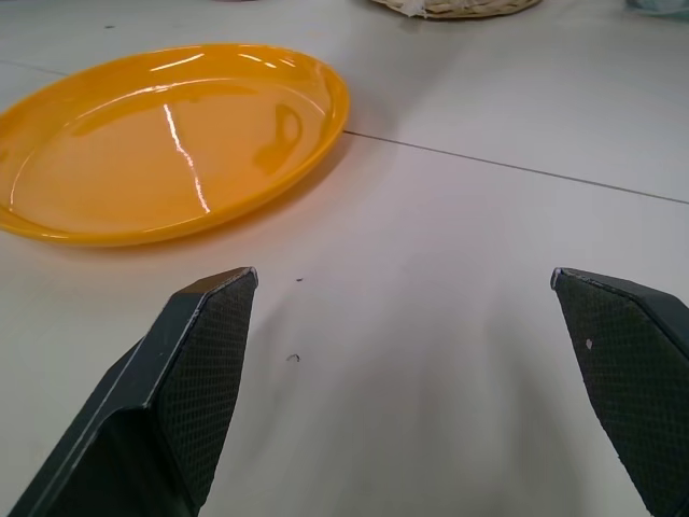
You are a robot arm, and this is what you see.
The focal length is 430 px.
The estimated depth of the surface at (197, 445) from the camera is 6.8 cm.
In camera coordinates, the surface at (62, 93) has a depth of 27.2 cm.
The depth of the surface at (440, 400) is 13.6 cm.
